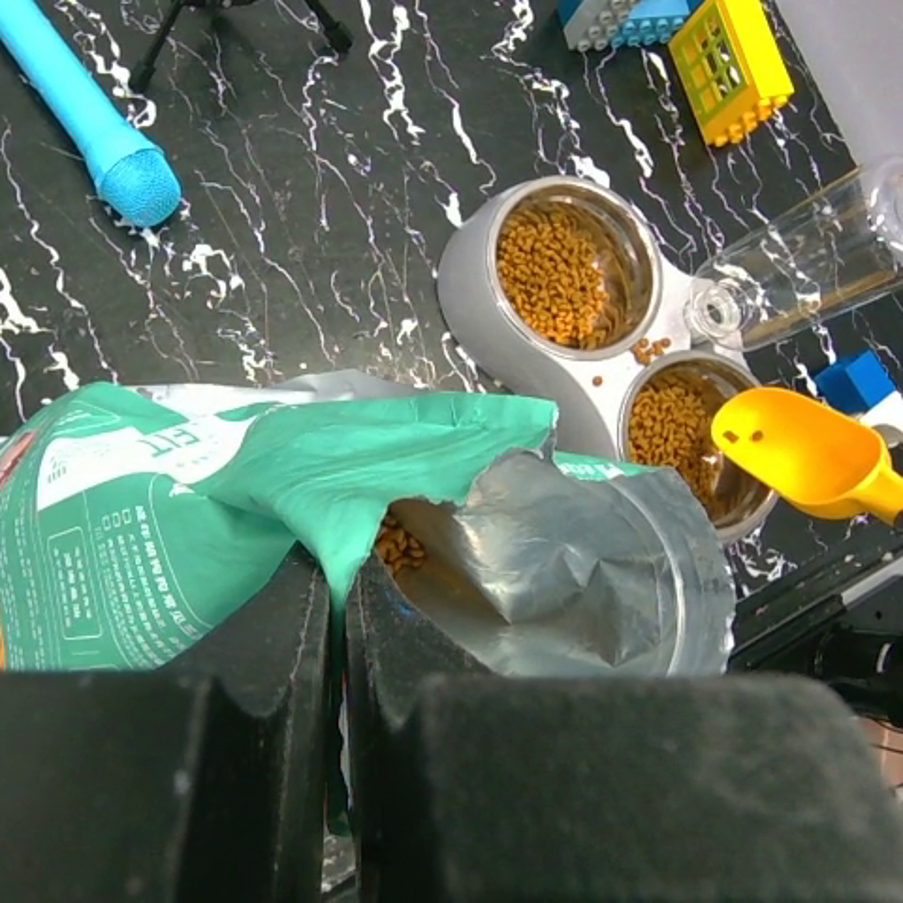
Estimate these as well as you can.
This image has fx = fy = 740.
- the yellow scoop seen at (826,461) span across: 6.1 centimeters.
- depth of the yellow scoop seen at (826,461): 43.5 centimeters.
